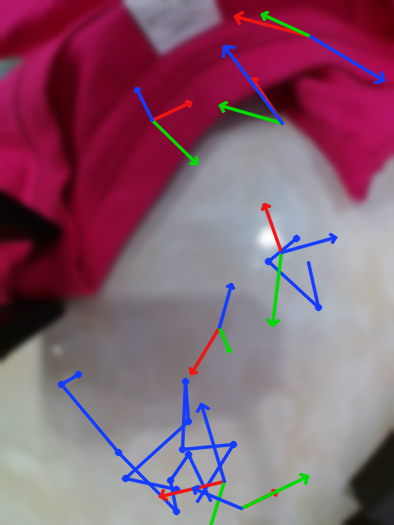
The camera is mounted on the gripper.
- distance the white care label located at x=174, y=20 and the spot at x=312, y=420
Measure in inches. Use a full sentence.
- The white care label located at x=174, y=20 and the spot at x=312, y=420 sit about 5.3 inches from each other.
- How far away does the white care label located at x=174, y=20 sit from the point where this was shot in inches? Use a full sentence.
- Looking through the camera, the white care label located at x=174, y=20 is about 2.5 inches away.
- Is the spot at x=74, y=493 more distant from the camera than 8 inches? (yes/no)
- no
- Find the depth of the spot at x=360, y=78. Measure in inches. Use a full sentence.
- The spot at x=360, y=78 has a depth from the camera of 2.7 inches.
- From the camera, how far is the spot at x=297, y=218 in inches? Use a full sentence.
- Looking through the camera, the spot at x=297, y=218 is about 3.3 inches away.
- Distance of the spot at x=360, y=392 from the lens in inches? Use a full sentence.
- The scene depth at the spot at x=360, y=392 is 2.9 inches.
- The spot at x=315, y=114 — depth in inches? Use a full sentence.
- The camera's distance to the spot at x=315, y=114 comes out to 2.9 inches.
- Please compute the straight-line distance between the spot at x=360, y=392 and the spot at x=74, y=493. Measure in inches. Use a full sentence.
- The 3D distance between the spot at x=360, y=392 and the spot at x=74, y=493 comes to 4.8 inches.
